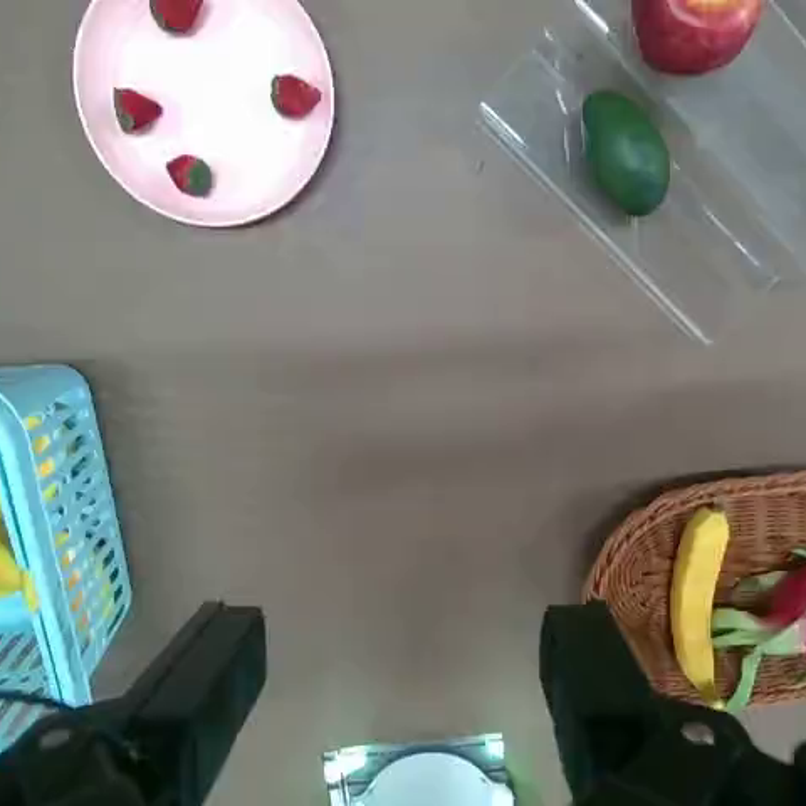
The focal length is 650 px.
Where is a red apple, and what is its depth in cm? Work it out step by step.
Pixel: (689, 37)
Opposite edges: (637, 36), (749, 36)
Span in pixels = 749 - 637 = 112 px
Actual span ≈ 6.6 cm
Distance from the camera = focal length · actual span / span in pixels = 650 · 6.6 / 112 = 38.3 cm
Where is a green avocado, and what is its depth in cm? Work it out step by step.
Pixel: (625, 150)
Opposite edges: (603, 91), (648, 212)
Span in pixels = √((648 - 603)² + (212 - 91)²) = 129 px
Actual span ≈ 9.4 cm
Distance from the camera = focal length · actual span / span in pixels = 650 · 9.4 / 129 = 47.4 cm
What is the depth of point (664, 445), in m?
0.630
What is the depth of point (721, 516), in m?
0.573
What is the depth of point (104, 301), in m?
0.561
